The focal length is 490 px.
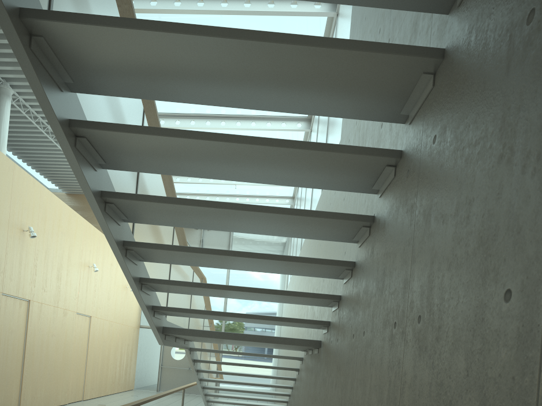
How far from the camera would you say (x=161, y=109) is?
410 inches

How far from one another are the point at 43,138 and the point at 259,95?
9.40 meters

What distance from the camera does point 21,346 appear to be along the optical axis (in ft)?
26.8

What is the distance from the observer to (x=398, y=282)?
82.6 inches

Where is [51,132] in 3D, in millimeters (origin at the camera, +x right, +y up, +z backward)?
(-4267, 1295, -10362)

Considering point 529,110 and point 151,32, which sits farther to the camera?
point 151,32

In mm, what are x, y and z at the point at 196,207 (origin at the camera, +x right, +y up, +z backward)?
(-416, -31, -2851)

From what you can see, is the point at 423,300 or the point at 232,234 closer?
the point at 423,300

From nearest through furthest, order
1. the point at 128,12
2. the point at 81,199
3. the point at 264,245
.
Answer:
the point at 128,12 < the point at 81,199 < the point at 264,245

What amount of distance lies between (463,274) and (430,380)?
1.22ft

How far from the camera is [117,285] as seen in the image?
44.2 feet

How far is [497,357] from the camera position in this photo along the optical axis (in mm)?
1103

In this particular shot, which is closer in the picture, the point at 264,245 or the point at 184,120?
the point at 184,120

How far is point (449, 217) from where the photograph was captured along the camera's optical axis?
1.62 metres

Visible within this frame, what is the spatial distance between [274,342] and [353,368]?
1.82 meters

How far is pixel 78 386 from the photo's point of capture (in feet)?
34.9

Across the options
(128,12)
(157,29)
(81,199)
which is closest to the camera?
(157,29)

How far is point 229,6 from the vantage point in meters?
7.36

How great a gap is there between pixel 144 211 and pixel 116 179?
0.31 m

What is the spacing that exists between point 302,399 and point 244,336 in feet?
5.71

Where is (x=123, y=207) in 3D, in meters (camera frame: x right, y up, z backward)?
(-0.86, -0.03, -2.98)

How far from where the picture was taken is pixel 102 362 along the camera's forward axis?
12211 mm

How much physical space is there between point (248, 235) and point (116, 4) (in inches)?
549
